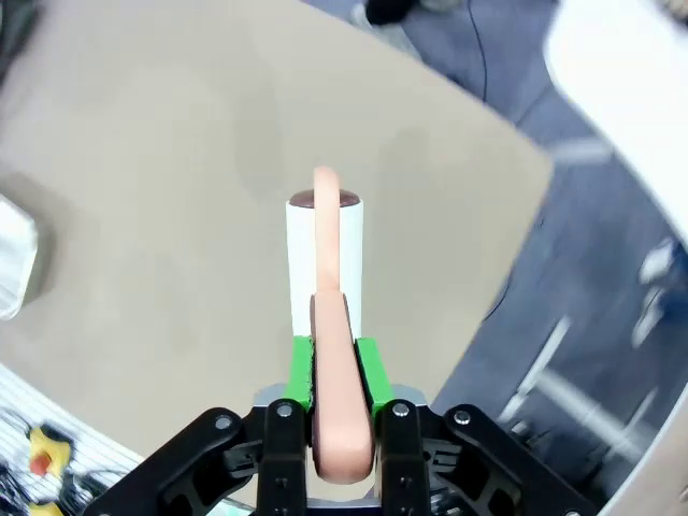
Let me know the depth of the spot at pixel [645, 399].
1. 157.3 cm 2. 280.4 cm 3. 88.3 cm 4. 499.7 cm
1. 157.3 cm

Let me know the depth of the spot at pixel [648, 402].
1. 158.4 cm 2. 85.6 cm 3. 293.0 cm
1. 158.4 cm

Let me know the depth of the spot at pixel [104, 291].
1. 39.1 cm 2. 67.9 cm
1. 39.1 cm

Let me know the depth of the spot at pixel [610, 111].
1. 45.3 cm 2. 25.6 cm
1. 45.3 cm

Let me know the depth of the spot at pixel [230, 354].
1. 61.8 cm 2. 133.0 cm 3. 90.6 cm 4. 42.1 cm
4. 42.1 cm

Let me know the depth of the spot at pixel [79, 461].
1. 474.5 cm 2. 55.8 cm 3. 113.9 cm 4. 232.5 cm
2. 55.8 cm

